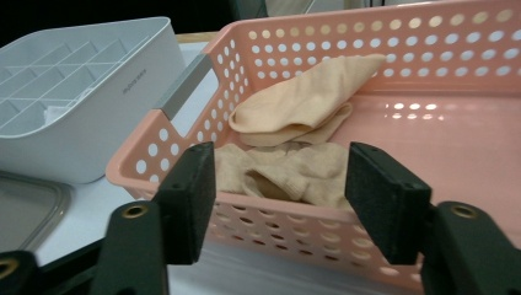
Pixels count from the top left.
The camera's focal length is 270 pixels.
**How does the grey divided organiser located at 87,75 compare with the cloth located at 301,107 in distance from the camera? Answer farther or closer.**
farther

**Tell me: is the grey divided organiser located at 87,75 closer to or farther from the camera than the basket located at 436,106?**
farther

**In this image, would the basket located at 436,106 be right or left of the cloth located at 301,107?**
right

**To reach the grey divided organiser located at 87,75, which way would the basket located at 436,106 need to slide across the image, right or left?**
left

